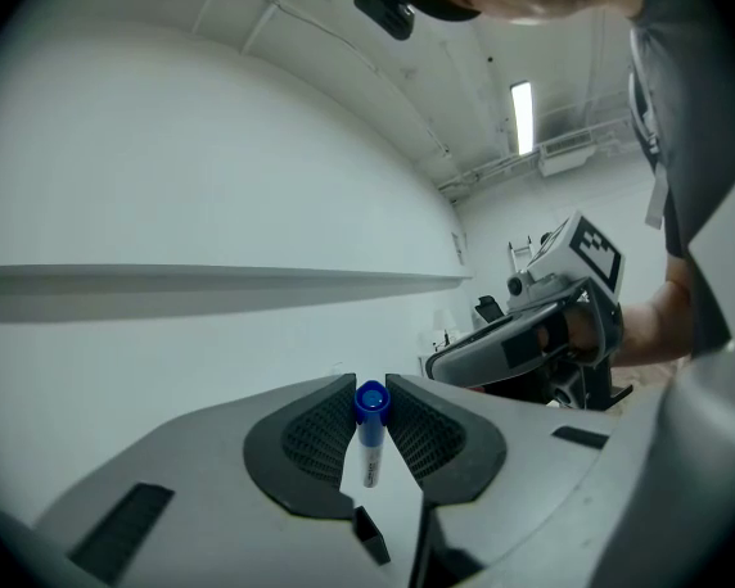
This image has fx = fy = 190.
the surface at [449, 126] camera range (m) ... 1.72
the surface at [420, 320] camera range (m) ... 1.69
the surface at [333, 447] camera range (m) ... 0.09
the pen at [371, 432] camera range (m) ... 0.10
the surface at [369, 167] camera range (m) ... 1.29
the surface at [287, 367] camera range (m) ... 0.73
